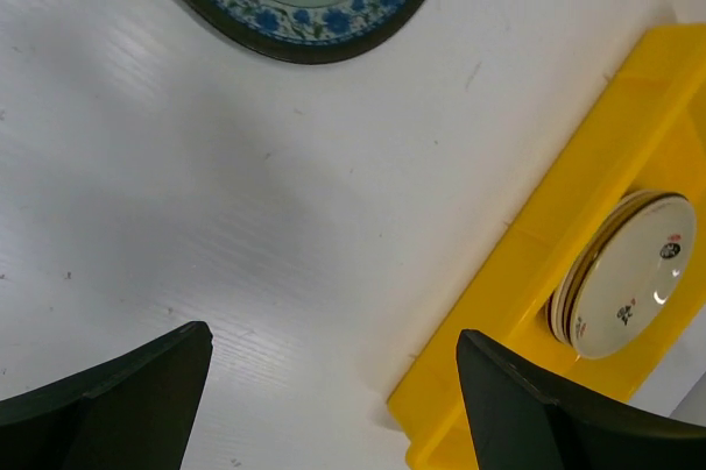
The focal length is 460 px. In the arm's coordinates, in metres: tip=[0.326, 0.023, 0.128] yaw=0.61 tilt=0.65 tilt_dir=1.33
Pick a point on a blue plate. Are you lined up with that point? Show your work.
Blue plate: pixel (301, 31)
Where the gripper would land if lowered straight down: (230, 228)
Gap right in the picture ≈ 0.039 m
Gap up in the picture ≈ 0.091 m
Picture right, in the arm's axes = (cos(yaw), sin(yaw)) = (cos(0.61), sin(0.61)) = (0.820, 0.573)
Picture up, in the arm's axes = (-sin(yaw), cos(yaw)) = (-0.573, 0.820)
Move = gap right × picture right + gap up × picture up = 0.039 × (0.820, 0.573) + 0.091 × (-0.573, 0.820) = (-0.020, 0.097) m
Goal = tip + move = (0.326, 0.023) + (-0.020, 0.097) = (0.306, 0.120) m
Distance to move = √((-0.020)² + 0.097²) = 0.099 m
Lined up (within 0.02 m)? 0.099 ≥ 0.02, so no
